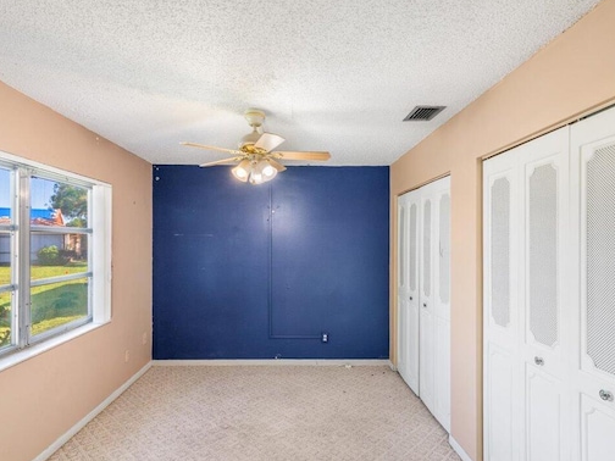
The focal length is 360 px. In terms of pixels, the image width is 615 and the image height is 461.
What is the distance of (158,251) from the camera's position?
474cm

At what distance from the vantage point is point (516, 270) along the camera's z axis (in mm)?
2140

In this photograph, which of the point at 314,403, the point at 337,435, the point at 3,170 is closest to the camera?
the point at 3,170

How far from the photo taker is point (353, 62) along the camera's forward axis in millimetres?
1932

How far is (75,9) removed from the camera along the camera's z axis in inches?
57.8

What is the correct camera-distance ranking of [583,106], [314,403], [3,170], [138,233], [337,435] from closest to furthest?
[583,106] < [3,170] < [337,435] < [314,403] < [138,233]

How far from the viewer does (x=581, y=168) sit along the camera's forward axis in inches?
65.4

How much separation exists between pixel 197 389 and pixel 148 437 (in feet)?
3.14

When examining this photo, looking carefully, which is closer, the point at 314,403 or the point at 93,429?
the point at 93,429

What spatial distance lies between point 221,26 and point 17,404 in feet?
8.78

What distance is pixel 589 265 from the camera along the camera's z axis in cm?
161

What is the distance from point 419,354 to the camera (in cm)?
379

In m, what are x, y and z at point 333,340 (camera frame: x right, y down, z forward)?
(0.34, 1.44, 4.76)

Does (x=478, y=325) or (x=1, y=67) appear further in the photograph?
(x=478, y=325)

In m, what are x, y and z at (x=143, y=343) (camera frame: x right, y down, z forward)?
(-2.01, 1.38, 4.43)

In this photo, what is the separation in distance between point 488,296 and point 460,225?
592 mm

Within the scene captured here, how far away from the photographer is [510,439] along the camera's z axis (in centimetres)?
220

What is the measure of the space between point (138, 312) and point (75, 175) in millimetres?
1925

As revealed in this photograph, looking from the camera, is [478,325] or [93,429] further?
[93,429]

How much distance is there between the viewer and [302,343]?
476 cm

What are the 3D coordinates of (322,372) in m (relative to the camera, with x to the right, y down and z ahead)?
(0.19, 1.74, 4.46)

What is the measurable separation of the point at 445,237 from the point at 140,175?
3.52 m

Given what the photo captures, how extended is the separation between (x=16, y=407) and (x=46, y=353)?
1.34ft
